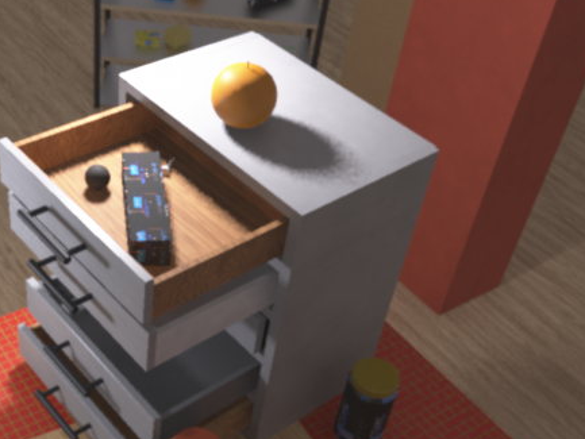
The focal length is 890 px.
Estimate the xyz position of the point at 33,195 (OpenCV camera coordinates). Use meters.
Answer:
(-0.313, -0.030, 1.052)

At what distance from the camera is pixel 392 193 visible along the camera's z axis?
113.6cm

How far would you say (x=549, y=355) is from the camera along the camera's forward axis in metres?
2.522

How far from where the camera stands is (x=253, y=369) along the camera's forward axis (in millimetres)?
1201

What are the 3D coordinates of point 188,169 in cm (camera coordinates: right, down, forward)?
(-13.9, -6.7, 118.7)

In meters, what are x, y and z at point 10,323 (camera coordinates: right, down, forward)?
(-0.455, 0.167, 1.393)

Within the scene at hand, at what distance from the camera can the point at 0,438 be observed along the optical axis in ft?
4.005

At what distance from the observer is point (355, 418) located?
4.143ft

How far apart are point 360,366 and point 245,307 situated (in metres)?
0.245

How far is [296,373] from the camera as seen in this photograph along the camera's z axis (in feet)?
4.060

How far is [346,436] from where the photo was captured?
4.246 feet

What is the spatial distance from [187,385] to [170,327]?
9.54 inches

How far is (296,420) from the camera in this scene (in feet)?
4.368

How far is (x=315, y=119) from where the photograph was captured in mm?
1175

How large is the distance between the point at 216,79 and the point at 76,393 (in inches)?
18.68

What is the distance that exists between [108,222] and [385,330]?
23.95 inches
